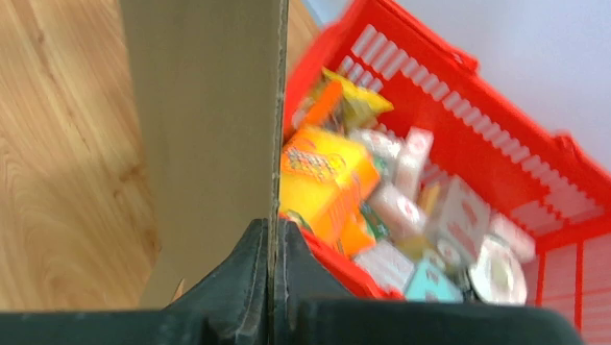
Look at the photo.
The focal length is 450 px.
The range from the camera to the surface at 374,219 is 53 centimetres.
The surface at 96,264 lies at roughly 46 centimetres from the camera.
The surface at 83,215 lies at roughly 48 centimetres from the camera.
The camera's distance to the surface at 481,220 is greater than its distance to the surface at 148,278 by 11 centimetres.
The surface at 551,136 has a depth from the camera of 54 centimetres.
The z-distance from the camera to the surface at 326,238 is 42 centimetres.
